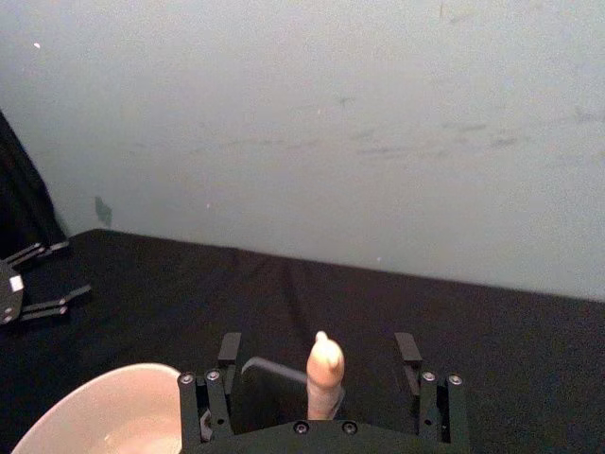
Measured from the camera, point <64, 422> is 29 centimetres away.
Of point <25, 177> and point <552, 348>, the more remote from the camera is point <25, 177>.
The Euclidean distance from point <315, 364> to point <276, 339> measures 24 centimetres.
